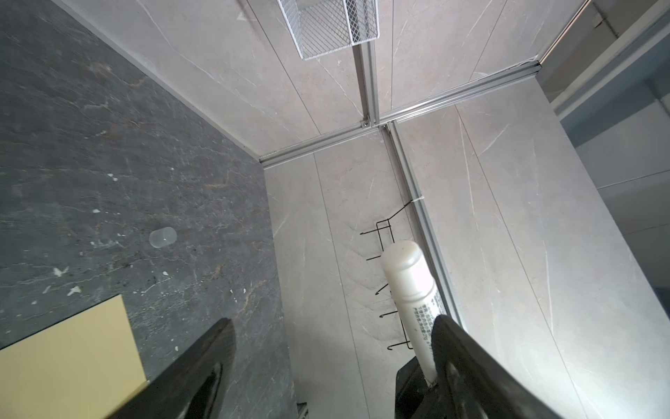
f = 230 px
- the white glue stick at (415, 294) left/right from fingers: Right by 4.3 cm.
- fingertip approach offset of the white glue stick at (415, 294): 2.5 cm.
